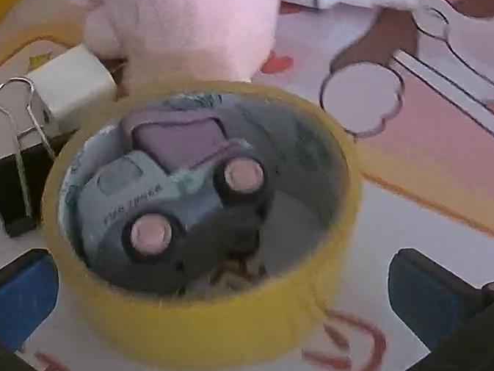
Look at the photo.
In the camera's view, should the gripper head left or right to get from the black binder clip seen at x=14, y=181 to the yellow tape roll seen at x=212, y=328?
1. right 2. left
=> 1. right
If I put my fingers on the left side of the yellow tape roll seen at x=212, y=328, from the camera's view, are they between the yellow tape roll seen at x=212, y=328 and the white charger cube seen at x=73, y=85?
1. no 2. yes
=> 2. yes
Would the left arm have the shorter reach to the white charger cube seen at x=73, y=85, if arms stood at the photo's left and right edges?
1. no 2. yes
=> 2. yes
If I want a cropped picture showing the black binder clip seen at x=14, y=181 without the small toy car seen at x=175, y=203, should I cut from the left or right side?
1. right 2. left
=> 1. right
